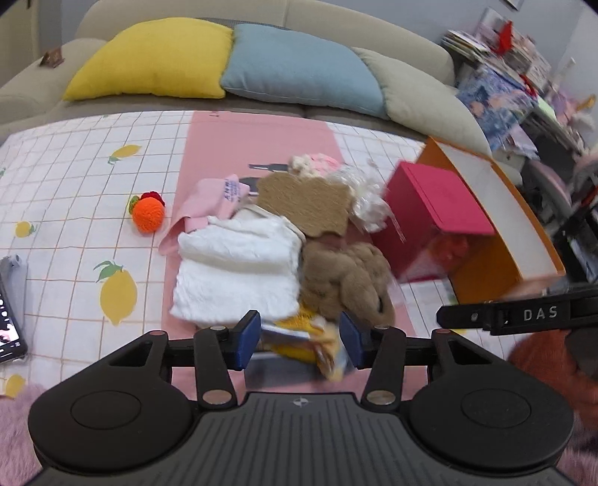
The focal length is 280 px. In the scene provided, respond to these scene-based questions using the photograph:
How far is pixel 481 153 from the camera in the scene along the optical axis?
0.726 meters

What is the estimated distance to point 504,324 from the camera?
12.6cm

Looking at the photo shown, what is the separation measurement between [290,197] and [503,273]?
29.4cm

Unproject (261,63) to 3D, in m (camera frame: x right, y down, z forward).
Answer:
(-0.087, -0.423, 0.525)

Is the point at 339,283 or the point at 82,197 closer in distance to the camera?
the point at 339,283

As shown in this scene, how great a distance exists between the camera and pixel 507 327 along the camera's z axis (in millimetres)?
124

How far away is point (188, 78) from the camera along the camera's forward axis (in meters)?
0.480

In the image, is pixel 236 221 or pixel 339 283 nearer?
pixel 339 283

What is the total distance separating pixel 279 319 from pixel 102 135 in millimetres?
483

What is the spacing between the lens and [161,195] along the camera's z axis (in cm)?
35.2

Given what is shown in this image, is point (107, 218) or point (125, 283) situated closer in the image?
point (125, 283)

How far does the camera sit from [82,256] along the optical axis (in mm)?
266

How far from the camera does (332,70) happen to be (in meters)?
0.581

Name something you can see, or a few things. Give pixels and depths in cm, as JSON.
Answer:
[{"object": "orange knitted ball", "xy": [148, 213], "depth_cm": 29.0}, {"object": "white fluffy cloth", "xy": [239, 273], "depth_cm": 25.9}, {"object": "pink cloth", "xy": [209, 202], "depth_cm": 33.3}, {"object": "pink mat", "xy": [262, 142], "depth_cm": 47.7}, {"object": "yellow packet", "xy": [307, 337], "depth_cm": 23.5}]

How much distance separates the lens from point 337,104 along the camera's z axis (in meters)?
0.617

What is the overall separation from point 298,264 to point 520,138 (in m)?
1.182

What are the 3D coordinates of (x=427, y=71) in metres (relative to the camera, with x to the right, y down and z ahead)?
(0.672, -0.944, 1.143)

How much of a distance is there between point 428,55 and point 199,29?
3.838 ft
